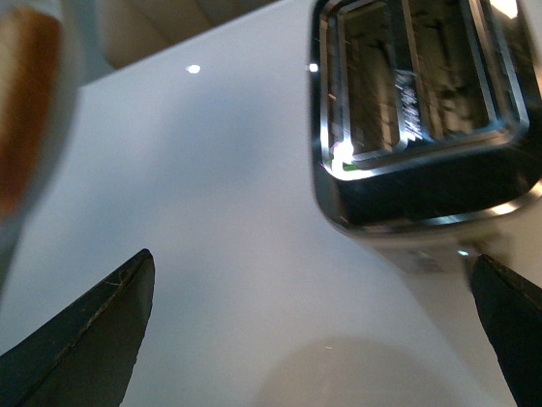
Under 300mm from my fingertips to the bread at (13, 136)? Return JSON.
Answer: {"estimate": true}
